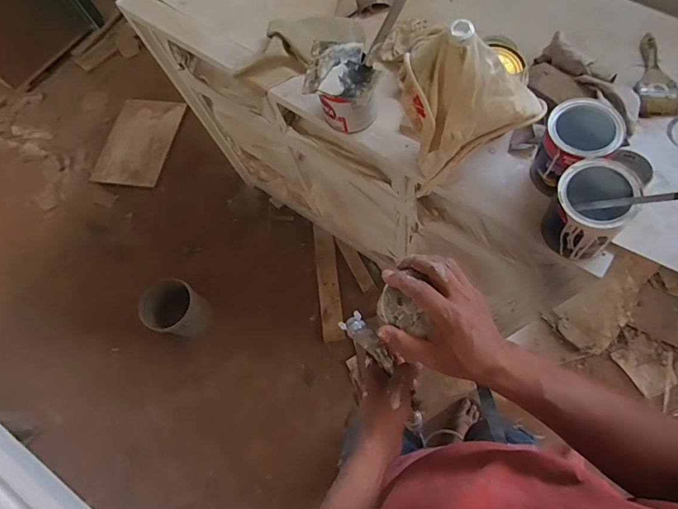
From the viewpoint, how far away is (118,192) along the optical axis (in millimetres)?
1912

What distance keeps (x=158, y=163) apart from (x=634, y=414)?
6.550 feet

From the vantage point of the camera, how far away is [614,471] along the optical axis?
37.8 cm

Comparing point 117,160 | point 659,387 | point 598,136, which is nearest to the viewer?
point 598,136

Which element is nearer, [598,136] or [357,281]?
[598,136]

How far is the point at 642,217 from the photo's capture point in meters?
0.604

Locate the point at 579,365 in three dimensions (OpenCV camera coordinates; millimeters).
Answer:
(864, 400, 1358)

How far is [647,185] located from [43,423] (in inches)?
75.25

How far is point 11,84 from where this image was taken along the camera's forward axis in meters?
2.223

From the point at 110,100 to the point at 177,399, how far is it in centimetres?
149.1

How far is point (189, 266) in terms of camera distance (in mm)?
1769

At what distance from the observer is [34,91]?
223.2cm

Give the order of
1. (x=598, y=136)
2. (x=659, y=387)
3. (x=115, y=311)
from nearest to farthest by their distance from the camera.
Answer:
(x=598, y=136) → (x=659, y=387) → (x=115, y=311)

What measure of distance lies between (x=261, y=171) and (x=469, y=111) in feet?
4.062

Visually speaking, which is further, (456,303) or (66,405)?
(66,405)

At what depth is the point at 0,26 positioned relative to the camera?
82.90 inches

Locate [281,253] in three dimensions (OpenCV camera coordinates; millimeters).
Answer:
(-229, -4, 1701)

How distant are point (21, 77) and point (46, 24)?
0.996 ft

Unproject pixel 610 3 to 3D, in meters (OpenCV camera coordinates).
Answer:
(0.551, -0.509, 0.761)

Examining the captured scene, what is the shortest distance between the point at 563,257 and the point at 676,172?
0.841ft

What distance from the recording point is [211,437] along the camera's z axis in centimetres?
148.3

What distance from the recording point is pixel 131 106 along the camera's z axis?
2.082 metres

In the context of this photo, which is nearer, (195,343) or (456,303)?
(456,303)
